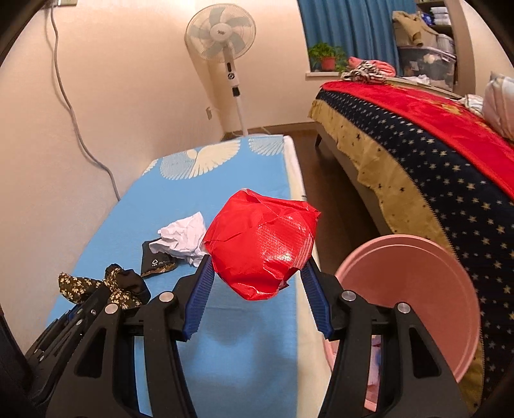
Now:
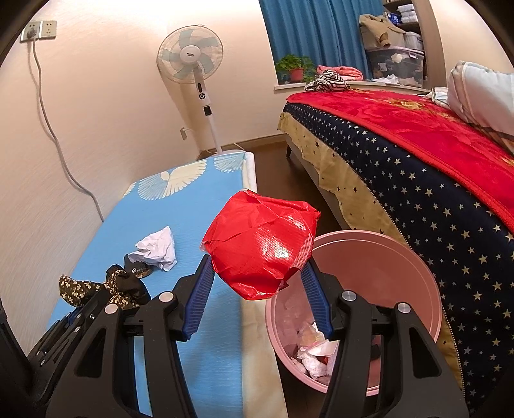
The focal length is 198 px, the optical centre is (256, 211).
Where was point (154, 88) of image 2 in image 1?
[181, 64]
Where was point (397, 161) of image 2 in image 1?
[456, 168]
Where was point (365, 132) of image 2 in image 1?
[420, 131]
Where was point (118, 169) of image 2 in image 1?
[139, 144]
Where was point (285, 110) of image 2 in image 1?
[318, 97]
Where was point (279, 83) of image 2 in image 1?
[311, 70]
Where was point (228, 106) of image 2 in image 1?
[257, 89]
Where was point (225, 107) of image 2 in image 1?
[254, 89]
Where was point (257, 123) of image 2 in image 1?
[286, 109]
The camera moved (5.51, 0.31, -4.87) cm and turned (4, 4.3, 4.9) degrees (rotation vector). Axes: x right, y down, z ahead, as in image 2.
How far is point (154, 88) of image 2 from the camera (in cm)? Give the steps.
Match in image 1: (181, 64)
Lens distortion: too large to triangulate
Estimated depth ≈ 88.6 cm
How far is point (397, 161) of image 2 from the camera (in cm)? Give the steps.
Match in image 1: (456, 168)
Lens distortion: too large to triangulate
Estimated depth ≈ 24.8 cm
